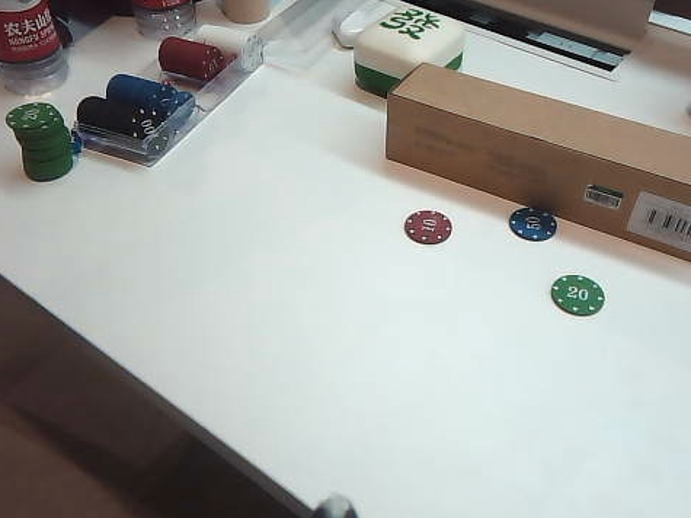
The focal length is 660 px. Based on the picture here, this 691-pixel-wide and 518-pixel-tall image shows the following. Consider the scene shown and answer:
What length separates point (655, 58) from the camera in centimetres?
71.8

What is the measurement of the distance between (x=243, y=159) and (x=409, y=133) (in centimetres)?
15.3

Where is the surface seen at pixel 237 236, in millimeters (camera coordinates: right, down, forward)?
(-85, -18, 535)

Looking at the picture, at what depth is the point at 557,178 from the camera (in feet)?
1.697

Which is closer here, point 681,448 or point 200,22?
point 681,448

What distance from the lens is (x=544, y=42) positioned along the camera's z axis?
29.50 inches

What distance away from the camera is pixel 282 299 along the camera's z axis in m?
0.487

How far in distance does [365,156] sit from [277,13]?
1.006ft

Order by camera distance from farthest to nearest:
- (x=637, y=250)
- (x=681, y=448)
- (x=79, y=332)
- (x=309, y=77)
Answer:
(x=309, y=77) > (x=637, y=250) > (x=79, y=332) > (x=681, y=448)

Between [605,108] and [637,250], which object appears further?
[605,108]

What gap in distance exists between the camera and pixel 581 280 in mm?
489

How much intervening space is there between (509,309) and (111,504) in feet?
2.866

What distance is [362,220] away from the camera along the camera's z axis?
544mm

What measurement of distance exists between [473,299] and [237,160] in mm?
256

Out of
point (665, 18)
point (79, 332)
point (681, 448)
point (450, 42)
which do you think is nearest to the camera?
point (681, 448)

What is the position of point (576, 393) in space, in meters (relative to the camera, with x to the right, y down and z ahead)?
(0.150, 0.088, 0.422)

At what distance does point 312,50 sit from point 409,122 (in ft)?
0.760

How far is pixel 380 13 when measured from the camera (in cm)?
78.9

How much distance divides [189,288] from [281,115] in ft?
0.758

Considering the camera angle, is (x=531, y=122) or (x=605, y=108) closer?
(x=531, y=122)

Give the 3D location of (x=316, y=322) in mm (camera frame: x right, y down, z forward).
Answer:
(-20, 45, 471)

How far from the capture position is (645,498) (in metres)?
0.372

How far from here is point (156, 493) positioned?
1.111 m
